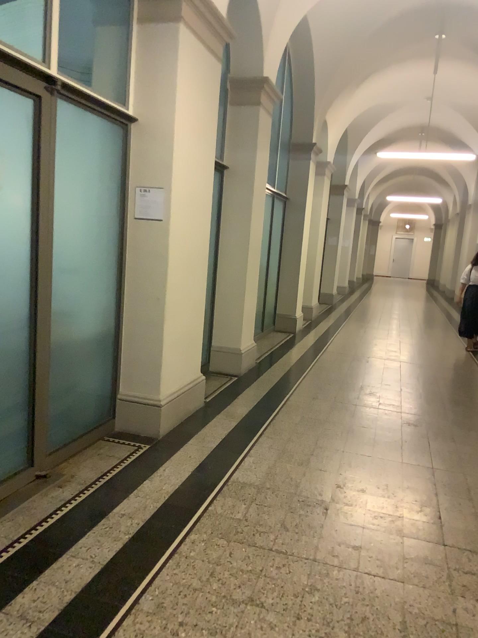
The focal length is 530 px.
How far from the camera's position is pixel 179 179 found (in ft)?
11.9

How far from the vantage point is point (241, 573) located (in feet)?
7.51

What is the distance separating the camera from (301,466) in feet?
11.3

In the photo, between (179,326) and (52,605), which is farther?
(179,326)

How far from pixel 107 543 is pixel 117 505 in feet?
1.14

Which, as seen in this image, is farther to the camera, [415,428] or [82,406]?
[415,428]

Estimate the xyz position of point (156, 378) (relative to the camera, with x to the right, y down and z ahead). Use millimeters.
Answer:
(-587, 482, 3820)

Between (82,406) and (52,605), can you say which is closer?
(52,605)

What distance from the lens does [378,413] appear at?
4602 millimetres

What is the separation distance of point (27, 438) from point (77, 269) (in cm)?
102

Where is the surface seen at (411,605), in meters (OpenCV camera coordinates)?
(0.71, 1.21, 2.18)

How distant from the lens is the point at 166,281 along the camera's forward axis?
375 centimetres

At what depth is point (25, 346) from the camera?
9.22 ft

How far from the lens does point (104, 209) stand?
3500mm

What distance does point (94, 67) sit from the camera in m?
3.32

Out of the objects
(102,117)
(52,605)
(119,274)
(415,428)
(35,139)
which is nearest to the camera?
(52,605)

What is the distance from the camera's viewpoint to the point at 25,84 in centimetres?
257

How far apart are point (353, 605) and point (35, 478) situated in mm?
1786

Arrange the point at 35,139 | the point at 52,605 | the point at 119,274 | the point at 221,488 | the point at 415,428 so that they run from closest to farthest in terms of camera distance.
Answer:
the point at 52,605, the point at 35,139, the point at 221,488, the point at 119,274, the point at 415,428

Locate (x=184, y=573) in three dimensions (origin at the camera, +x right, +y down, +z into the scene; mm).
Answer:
(-230, 1114, 2258)

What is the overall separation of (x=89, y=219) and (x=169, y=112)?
0.90 metres

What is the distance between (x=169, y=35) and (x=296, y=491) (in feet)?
9.79

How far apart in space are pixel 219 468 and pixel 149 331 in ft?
3.61
